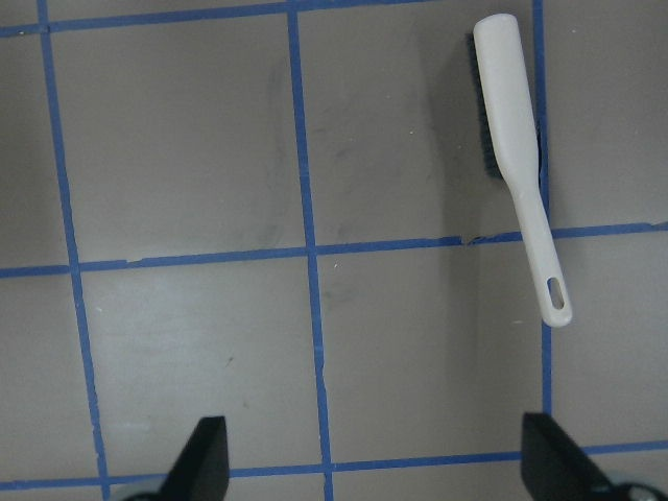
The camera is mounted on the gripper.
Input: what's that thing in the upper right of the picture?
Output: it's a brush with a long white handle and dark bristles.
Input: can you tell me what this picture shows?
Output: a white-handled brush lies on a grey surface marked with a grid of blue lines, with dark gripper fingers poking in at the bottom corners.
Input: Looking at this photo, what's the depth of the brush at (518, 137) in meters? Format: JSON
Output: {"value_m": 0.423}
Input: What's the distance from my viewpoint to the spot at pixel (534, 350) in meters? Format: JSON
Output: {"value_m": 0.506}
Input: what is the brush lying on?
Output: the brush is lying on a grey surface with blue grid lines.
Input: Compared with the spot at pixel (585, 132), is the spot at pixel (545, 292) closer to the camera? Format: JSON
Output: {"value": true}
